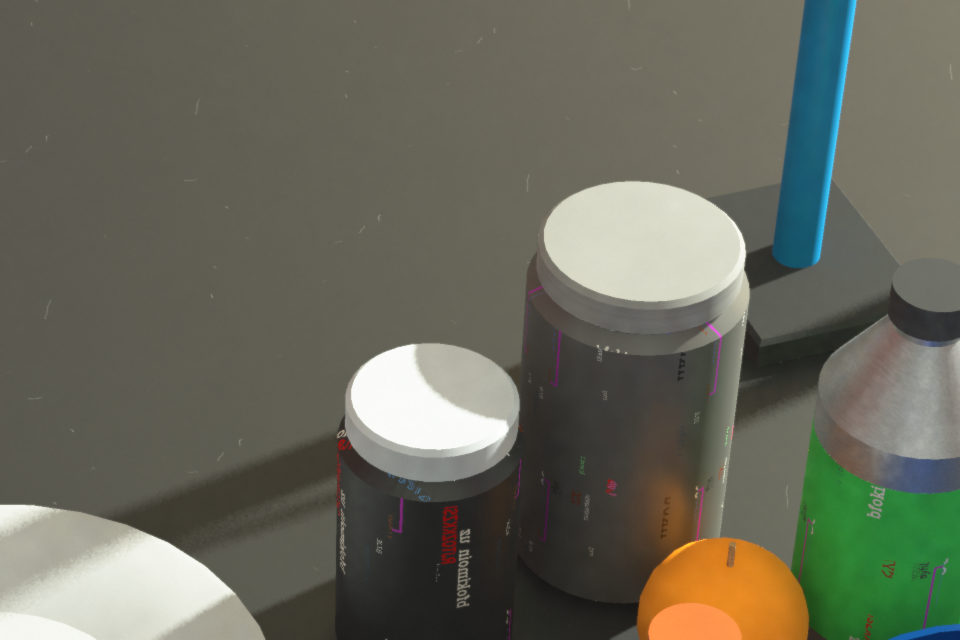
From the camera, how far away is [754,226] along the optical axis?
1.27m

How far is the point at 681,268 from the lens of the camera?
1034 mm

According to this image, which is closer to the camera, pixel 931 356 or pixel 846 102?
pixel 931 356

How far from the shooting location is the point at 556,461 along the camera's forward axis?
107.3 centimetres

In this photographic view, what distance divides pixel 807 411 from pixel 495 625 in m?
0.20

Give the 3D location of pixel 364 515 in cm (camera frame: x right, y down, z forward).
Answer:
(-4.0, 6.8, 102.2)

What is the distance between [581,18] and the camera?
142.4cm

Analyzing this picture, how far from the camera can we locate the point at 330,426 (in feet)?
3.89

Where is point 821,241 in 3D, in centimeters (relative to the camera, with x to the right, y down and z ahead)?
(14.5, -3.3, 125.2)

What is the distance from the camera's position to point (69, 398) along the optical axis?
1.19m

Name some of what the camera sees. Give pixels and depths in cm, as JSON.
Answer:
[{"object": "jar", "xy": [428, 498], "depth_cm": 100.7}]

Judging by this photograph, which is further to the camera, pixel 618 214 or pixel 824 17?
pixel 824 17

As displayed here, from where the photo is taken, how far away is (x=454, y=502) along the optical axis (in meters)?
1.01

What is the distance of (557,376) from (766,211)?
0.861 feet

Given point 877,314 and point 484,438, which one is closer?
point 484,438

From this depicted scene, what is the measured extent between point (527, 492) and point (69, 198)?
0.30 meters

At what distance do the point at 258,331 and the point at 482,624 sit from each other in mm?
224

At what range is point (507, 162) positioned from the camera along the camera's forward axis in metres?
1.33
